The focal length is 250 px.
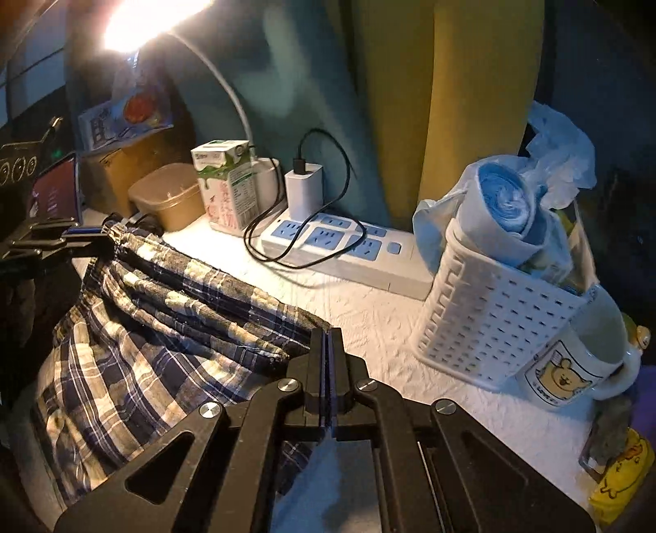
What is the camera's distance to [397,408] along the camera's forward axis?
0.06 m

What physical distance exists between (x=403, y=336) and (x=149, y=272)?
0.669 ft

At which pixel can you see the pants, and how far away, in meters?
(172, 304), 0.129 meters

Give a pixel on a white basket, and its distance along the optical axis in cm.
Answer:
(492, 320), 12.3 cm

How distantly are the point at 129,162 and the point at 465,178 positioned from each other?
0.48 m

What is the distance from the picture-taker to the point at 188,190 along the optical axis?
0.30 meters

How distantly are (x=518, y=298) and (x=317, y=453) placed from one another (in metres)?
0.16

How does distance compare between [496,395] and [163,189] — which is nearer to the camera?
[496,395]

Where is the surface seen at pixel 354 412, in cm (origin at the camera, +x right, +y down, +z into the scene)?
(1.0, 4.4, 7.0)

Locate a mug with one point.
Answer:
[574,369]

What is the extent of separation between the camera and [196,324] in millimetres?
130

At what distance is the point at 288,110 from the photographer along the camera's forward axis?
199 mm

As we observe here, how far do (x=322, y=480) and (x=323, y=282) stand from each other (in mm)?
180

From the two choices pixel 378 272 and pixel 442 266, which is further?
pixel 378 272

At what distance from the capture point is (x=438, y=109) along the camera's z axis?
13.6 centimetres

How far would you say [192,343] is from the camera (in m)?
0.13

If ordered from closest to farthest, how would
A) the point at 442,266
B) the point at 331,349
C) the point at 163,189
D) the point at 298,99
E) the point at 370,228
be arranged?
the point at 331,349, the point at 442,266, the point at 298,99, the point at 370,228, the point at 163,189

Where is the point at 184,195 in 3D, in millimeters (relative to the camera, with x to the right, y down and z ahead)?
(-190, -103, 299)

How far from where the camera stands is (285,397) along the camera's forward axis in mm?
71

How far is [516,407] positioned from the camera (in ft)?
0.46
